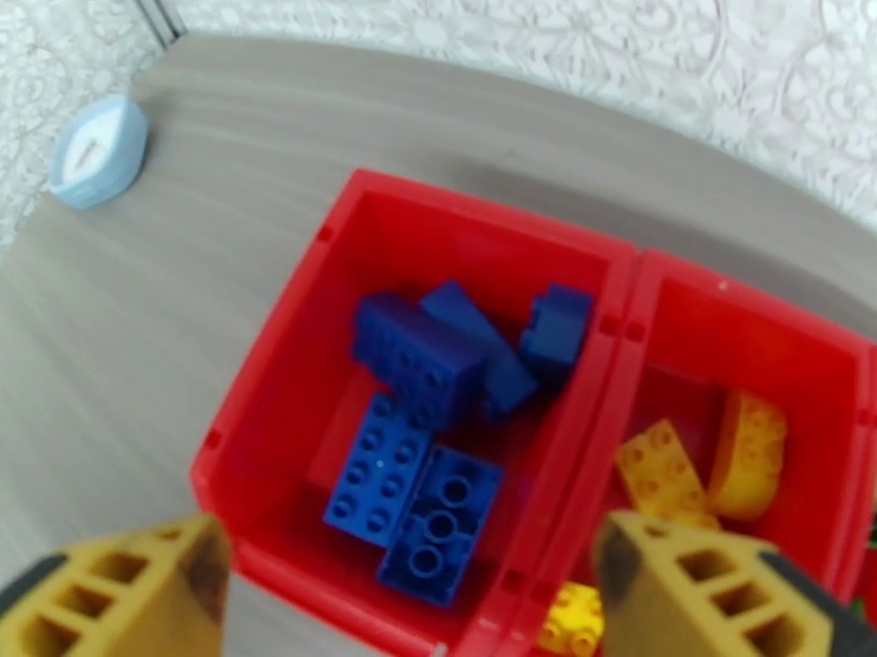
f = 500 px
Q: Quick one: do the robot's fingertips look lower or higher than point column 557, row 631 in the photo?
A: Higher
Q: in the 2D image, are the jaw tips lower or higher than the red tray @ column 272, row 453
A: Lower
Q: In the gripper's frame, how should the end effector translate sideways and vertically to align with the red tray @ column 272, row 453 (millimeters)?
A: Left 63 millimeters; down 59 millimeters
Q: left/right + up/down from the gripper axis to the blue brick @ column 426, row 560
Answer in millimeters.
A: Right 1 millimeter; down 95 millimeters
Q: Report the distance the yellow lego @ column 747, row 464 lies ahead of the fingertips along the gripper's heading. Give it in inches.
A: About 2.4 inches
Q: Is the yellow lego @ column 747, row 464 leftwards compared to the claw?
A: No
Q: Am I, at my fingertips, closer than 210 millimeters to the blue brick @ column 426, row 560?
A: Yes
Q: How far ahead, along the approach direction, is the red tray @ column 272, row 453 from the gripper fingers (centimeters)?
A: About 8.4 centimeters
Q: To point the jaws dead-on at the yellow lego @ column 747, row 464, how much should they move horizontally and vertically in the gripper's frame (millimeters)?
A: Right 143 millimeters; down 57 millimeters
